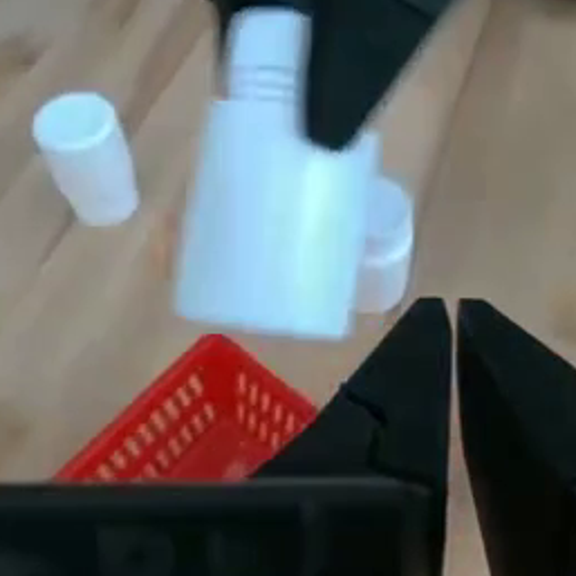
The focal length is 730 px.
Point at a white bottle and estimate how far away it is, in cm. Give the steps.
Pixel: (274, 225)
Endpoints: (258, 330), (308, 20)
Apparent size = √((308 − 258)² + (330 − 20)²) = 314 px
Actual size ≈ 6.6 cm
Depth = focal length × actual size ÷ apparent size = 730 × 6.6 ÷ 314 = 15.3 cm
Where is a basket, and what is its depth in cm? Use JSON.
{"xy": [218, 415], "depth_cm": 34.1}
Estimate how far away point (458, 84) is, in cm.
50.1
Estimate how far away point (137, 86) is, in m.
0.478
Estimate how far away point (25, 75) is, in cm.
47.5
